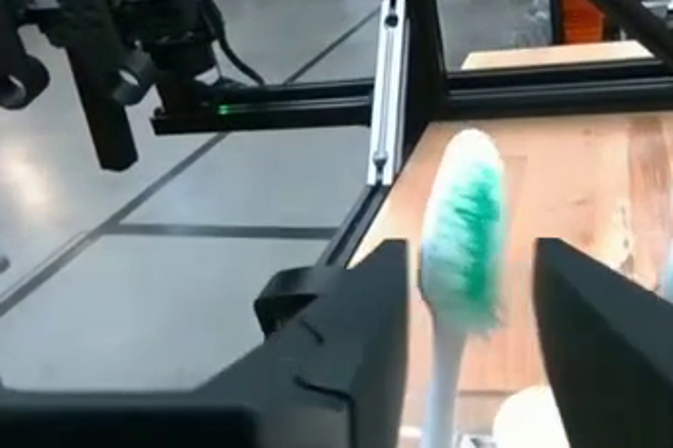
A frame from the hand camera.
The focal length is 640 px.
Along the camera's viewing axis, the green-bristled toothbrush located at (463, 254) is 0.117 m out.
